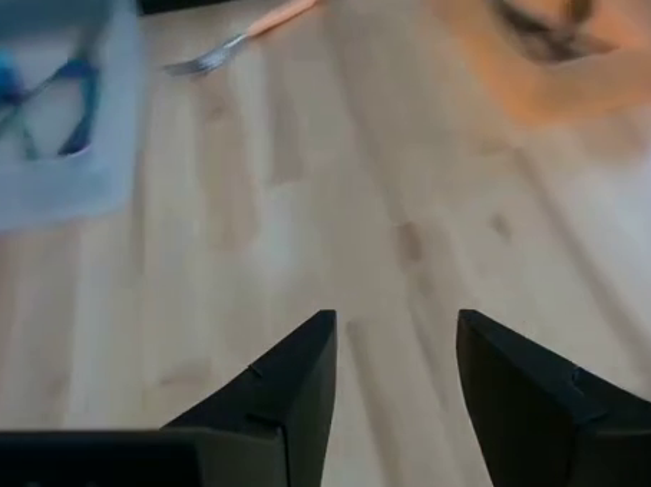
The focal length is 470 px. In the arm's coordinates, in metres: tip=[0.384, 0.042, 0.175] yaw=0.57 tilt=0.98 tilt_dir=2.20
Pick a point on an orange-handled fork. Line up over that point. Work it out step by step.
Orange-handled fork: at (201, 65)
Spot straight below the gripper: (412, 477)
Offset right in the image ≈ -0.187 m
Offset up in the image ≈ 0.367 m
Image right, in the arm's axes = (cos(yaw), sin(yaw)) = (cos(0.57), sin(0.57)) = (0.842, 0.540)
Image up, in the arm's axes = (-sin(yaw), cos(yaw)) = (-0.540, 0.842)
Move = offset right × image right + offset up × image up = -0.187 × (0.842, 0.540) + 0.367 × (-0.540, 0.842) = (-0.356, 0.208) m
Target = tip + move = (0.384, 0.042) + (-0.356, 0.208) = (0.028, 0.250) m
Length of the move = √((-0.356)² + 0.208²) = 0.412 m
Lined up before the move (within 0.02 m)? 0.412 ≥ 0.02, so no
